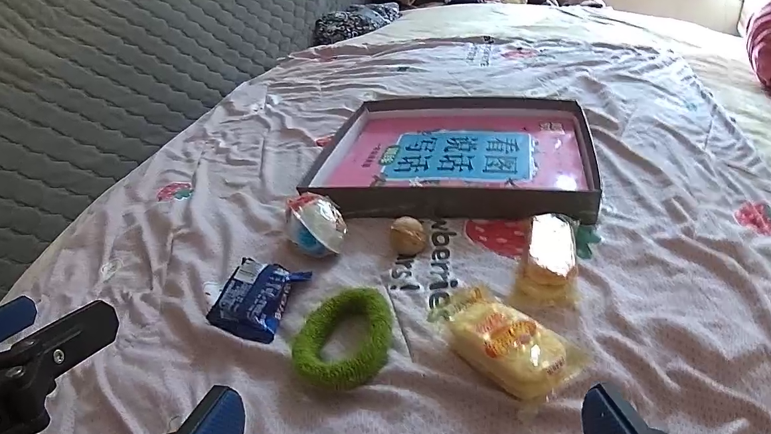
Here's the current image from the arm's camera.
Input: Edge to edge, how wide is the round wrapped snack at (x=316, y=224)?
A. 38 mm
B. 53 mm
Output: B. 53 mm
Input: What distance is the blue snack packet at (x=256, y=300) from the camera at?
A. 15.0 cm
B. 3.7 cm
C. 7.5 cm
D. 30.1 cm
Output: D. 30.1 cm
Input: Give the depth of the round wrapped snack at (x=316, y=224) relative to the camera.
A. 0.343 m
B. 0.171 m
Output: A. 0.343 m
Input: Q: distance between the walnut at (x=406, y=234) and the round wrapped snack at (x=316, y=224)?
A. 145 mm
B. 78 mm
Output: B. 78 mm
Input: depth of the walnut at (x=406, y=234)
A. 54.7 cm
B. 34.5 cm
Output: B. 34.5 cm
